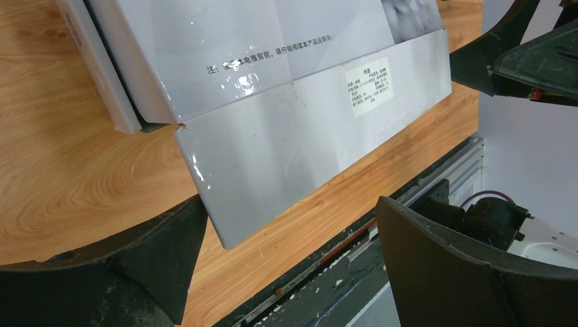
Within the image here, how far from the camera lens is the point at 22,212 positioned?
0.18m

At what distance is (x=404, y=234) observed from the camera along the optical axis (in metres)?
0.11

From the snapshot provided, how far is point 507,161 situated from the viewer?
0.68 m

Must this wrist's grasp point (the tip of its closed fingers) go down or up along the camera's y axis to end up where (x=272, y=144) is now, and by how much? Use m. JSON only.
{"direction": "up", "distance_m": 0.028}

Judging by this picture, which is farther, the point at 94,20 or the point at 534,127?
the point at 534,127

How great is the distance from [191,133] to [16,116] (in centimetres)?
13.4

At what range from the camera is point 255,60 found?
0.14 metres

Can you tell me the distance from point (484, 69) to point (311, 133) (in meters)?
0.23

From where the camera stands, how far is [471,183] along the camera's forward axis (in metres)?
0.69

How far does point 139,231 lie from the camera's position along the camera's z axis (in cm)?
9.2

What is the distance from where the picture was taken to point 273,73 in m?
0.15

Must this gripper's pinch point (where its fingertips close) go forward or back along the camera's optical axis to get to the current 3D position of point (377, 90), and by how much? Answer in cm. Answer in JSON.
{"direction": "forward", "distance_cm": 4.9}

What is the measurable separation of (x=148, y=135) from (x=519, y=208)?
0.51 m

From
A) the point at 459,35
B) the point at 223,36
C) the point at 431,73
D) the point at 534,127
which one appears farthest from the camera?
the point at 534,127

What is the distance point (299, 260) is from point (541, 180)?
0.62 metres

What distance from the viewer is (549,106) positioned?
23.10 inches

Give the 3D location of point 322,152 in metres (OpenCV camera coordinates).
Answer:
(0.015, -0.008, 0.165)

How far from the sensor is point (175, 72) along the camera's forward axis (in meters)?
0.12

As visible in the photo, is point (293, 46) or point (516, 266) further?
point (293, 46)

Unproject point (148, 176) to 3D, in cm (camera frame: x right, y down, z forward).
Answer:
(-11.2, 0.8, 22.6)

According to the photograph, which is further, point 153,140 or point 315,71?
point 153,140

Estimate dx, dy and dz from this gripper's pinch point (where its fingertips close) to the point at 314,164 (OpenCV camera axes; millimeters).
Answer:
(12, -18, 12)

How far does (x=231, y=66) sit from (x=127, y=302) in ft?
0.33

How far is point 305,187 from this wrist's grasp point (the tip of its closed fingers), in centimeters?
1.2

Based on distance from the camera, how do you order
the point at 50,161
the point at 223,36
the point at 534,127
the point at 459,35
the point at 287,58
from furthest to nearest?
the point at 534,127, the point at 459,35, the point at 50,161, the point at 287,58, the point at 223,36

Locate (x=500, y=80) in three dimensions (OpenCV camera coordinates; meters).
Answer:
(0.207, -0.086, 0.292)

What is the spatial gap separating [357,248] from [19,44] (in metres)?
0.41
